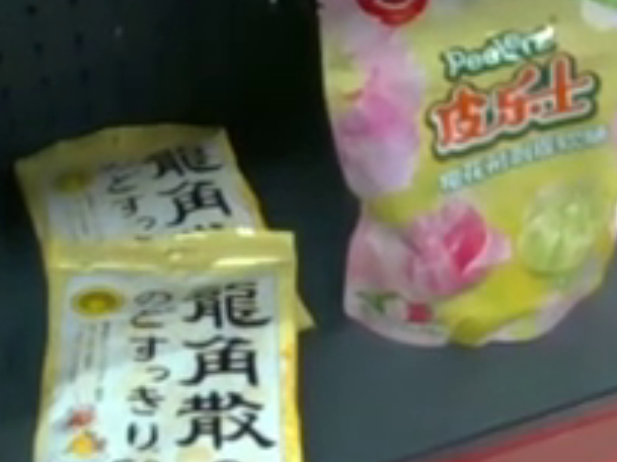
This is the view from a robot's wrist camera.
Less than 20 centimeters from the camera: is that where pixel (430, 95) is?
No
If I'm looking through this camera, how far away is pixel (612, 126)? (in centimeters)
Approximately 47.9 centimeters.
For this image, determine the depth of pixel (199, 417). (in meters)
Approximately 0.450 meters.
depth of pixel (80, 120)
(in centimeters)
Roughly 61.0 centimeters from the viewpoint.
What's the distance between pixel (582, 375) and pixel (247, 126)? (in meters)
It's about 0.260 meters.
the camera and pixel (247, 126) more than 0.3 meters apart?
Yes
